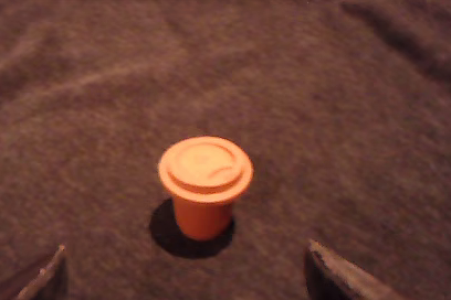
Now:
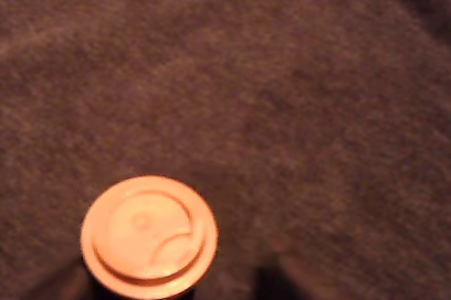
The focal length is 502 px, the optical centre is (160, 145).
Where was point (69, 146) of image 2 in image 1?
[143, 138]
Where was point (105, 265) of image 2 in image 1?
[175, 182]
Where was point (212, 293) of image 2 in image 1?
[248, 231]
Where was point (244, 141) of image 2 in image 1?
[274, 139]
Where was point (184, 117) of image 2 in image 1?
[228, 123]
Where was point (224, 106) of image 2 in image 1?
[260, 117]
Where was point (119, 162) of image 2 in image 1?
hidden
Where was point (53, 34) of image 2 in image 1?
[132, 69]
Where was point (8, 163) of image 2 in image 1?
[99, 147]
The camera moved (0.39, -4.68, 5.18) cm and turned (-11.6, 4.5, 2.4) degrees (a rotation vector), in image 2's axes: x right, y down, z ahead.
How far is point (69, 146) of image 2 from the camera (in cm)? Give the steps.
Same point in image 1: (143, 138)
Lens distortion: small
With the camera's turn undone = (143, 138) rotated by (11.6, -4.5, -2.4) degrees = (100, 36)
Parallax in y = 36 − 146 = -110 px
Pixels from centre = 36 − 145 = -109 px
Depth = (focal length × move down − pixels from centre × move ahead) ÷ parallax = (502 × (-4.68) − (-109) × 5.18) ÷ (-110) = (-2349.36 − (-564.62)) ÷ (-110) = -1784.74 ÷ (-110) = 16.2 cm
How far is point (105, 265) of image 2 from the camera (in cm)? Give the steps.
Same point in image 1: (175, 182)
Lens distortion: small
With the camera's turn undone = (175, 182) rotated by (11.6, -4.5, -2.4) degrees = (135, 80)
Parallax in y = 80 − 265 = -185 px
Pixels from centre = 80 − 145 = -65 px
Depth = (focal length × move down − pixels from centre × move ahead) ÷ parallax = (502 × (-4.68) − (-65) × 5.18) ÷ (-185) = (-2349.36 − (-336.7)) ÷ (-185) = -2012.66 ÷ (-185) = 10.9 cm
